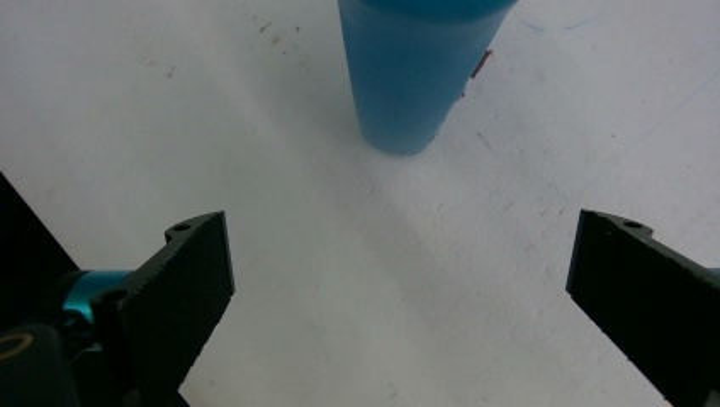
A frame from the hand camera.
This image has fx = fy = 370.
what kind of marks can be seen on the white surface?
it has small dark specks, scuffs and a few faint blue lines on it.
Tell me which of the surface at x=309, y=341 and the surface at x=369, y=70 is more distant from the lens.
the surface at x=309, y=341
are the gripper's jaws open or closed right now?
the jaws are open, with a wide gap between them.
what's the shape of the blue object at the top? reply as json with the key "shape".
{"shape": "tapered cylinder"}
Along the viewing direction, how far away is the spot at x=416, y=77? Roughly is fine.
9 cm
What's the camera depth reading for the surface at x=284, y=270? Roughly is fine.
22 cm
Give an estimate of the distance between the surface at x=299, y=223 and the spot at x=416, y=77. Roughly is fine.
14 cm
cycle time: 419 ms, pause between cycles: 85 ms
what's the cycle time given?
the cycle time is 419 ms.
